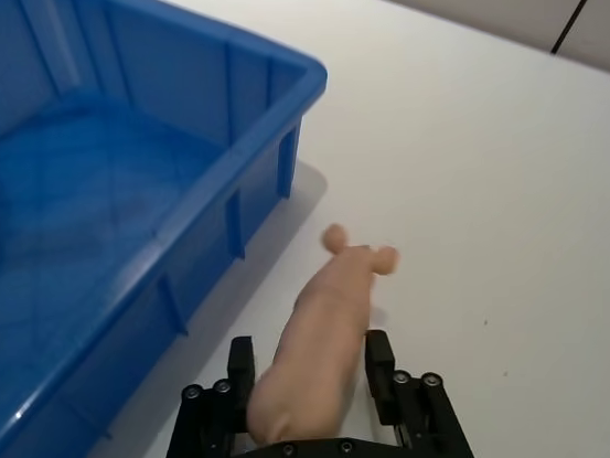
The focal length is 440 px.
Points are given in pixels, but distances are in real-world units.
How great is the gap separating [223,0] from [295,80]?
8.98 inches

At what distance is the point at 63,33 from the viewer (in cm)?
25.0

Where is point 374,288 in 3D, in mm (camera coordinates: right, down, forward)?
(34, 30, 216)

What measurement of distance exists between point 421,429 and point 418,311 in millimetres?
86

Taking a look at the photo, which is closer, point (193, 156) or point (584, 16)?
point (193, 156)

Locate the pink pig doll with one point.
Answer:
(331,302)

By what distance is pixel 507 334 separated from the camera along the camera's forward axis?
0.677 ft

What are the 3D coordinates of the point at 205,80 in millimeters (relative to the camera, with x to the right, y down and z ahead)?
(-53, -79, 231)

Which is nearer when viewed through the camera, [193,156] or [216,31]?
[216,31]

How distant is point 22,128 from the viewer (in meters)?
0.250

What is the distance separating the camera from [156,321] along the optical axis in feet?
0.524

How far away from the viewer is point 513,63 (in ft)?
1.173

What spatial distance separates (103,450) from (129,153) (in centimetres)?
15.9

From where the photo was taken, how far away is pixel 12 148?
0.790ft

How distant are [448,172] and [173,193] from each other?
6.52 inches

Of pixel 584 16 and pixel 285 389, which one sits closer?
pixel 285 389

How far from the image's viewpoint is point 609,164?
11.41 inches

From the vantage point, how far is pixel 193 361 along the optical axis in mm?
183
